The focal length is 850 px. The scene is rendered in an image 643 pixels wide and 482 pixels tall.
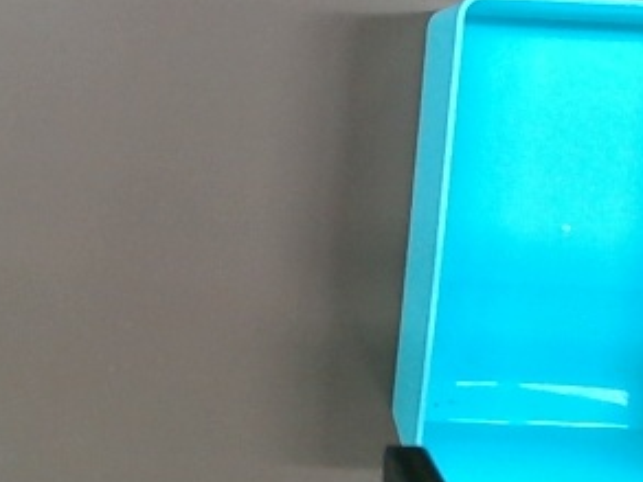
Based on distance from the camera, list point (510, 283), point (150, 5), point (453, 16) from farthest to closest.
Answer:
point (510, 283)
point (150, 5)
point (453, 16)

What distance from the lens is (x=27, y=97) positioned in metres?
0.559

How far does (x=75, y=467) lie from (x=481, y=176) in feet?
1.200

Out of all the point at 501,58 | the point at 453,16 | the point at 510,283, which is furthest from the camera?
the point at 510,283

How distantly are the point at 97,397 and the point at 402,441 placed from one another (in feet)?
0.718

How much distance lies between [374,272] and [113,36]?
249 mm

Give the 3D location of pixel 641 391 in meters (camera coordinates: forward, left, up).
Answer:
(0.675, -0.232, -0.108)

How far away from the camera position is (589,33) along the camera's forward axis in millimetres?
603

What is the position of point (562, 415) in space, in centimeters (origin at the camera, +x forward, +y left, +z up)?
(67.2, -17.5, -12.7)

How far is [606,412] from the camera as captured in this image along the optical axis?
67.6 cm

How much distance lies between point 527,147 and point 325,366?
213mm

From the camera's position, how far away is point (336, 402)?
0.647m

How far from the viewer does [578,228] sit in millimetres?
637

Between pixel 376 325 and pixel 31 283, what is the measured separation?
0.250 metres

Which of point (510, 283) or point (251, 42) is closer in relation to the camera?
point (251, 42)

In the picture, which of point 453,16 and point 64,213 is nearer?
point 453,16

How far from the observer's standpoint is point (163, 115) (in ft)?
1.889

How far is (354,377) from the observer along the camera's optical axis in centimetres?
64.3

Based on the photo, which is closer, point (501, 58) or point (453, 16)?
point (453, 16)

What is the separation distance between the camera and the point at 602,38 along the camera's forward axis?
606mm

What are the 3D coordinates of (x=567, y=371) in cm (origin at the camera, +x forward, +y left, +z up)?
(66.3, -17.6, -9.3)

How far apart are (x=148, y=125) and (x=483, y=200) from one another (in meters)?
0.243

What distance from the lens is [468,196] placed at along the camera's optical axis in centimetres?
62.0
